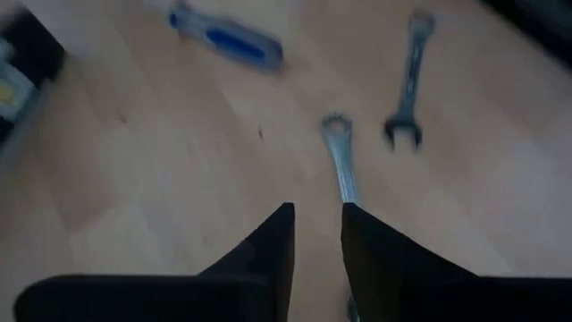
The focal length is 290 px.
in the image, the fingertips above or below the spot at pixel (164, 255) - above
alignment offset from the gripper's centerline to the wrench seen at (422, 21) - 10.6 centimeters to the right; 8.3 centimeters up
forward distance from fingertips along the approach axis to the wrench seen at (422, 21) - 18.7 centimeters
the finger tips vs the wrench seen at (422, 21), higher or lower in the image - lower
